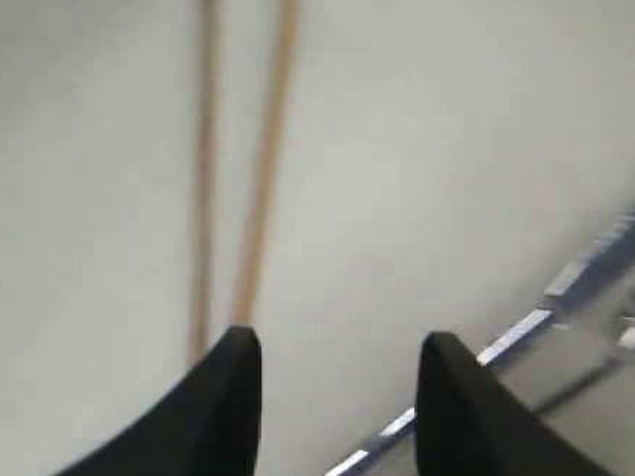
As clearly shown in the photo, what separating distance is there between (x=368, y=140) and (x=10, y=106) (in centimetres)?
16.0

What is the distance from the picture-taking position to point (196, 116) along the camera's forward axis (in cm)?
30.4

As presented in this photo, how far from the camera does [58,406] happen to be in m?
0.302

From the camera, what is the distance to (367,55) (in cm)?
29.5

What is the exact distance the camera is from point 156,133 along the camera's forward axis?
30.6cm

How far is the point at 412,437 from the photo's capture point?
28.0 centimetres

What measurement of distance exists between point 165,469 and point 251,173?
0.749 ft

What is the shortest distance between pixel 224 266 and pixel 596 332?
0.149 meters

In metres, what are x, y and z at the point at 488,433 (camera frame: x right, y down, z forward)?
(0.020, 0.023, 0.086)

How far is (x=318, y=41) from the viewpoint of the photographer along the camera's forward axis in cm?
29.9

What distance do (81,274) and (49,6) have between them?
0.122 meters

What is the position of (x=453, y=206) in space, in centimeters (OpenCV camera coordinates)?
(5.5, -1.2, 28.5)

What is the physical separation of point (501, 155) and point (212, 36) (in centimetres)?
13.3

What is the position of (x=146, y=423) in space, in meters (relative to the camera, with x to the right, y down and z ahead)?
(-0.021, 0.022, 0.087)

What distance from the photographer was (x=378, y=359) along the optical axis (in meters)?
0.285

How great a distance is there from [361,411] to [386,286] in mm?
50

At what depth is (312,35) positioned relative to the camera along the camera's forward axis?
0.982 feet

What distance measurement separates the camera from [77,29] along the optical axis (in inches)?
12.39
